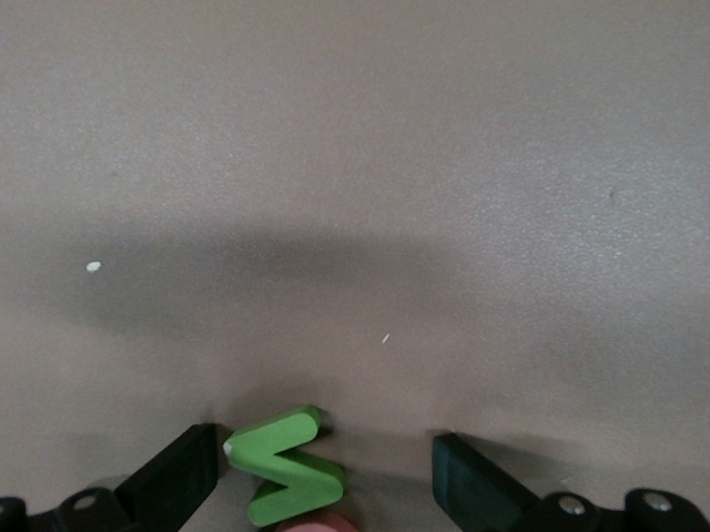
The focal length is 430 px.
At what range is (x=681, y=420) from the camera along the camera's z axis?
12.6 centimetres

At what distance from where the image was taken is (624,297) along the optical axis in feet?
0.415

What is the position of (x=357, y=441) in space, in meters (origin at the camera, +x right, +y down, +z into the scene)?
(0.000, 0.056, 0.137)

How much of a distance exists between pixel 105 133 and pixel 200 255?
2.04 inches

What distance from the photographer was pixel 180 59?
0.137 m

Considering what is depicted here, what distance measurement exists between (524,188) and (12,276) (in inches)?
6.76

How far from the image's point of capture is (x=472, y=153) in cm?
12.9

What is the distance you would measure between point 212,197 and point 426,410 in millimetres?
96

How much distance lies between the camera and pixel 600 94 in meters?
0.125

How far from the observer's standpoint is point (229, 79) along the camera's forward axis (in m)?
0.136

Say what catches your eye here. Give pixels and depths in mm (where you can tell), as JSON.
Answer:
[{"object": "green zigzag letter", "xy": [286, 464], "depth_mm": 131}, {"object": "pinkish letter", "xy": [315, 524]}]

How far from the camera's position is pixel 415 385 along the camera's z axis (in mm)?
134

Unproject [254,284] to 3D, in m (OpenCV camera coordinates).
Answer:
(-0.033, 0.005, 0.138)

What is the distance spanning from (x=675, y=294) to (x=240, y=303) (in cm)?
13.2

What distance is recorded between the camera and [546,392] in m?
0.130
